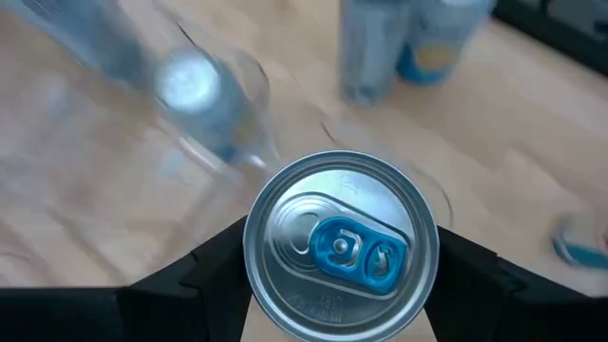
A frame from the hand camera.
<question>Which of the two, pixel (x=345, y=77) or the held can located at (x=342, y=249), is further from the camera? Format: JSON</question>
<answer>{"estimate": "pixel (x=345, y=77)"}</answer>
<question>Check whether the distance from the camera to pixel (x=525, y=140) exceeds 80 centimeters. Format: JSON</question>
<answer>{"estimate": false}</answer>
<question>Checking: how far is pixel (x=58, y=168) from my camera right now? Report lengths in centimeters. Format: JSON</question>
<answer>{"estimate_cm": 36.1}</answer>
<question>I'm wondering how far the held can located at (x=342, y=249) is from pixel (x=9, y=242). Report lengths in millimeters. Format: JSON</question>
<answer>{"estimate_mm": 443}</answer>
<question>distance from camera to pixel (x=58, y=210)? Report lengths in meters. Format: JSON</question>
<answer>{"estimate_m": 0.349}</answer>
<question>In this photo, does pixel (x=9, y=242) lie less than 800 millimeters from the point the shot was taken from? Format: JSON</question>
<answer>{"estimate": true}</answer>
